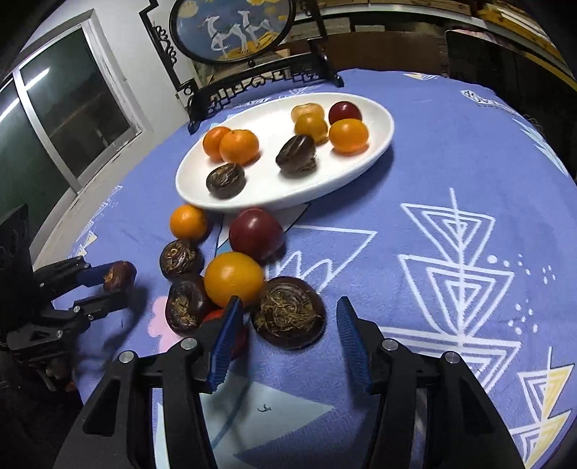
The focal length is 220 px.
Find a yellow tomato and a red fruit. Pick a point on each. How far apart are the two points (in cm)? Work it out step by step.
Yellow tomato: at (233, 274), depth ≈ 12.6 cm
Red fruit: at (255, 233), depth ≈ 14.3 cm
Gap across the image ≈ 2.7 cm
Depth gap = 14.3 − 12.6 = 1.7 cm
Distance = √(gap across the image² + depth gap²) = √(2.7² + 1.7²) = 3.2 cm
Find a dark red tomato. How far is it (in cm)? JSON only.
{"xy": [343, 109], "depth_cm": 21.1}
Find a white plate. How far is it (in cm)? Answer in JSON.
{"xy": [267, 188], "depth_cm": 20.9}
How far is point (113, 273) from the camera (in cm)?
14.2
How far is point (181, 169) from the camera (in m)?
0.239
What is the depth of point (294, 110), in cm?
24.6
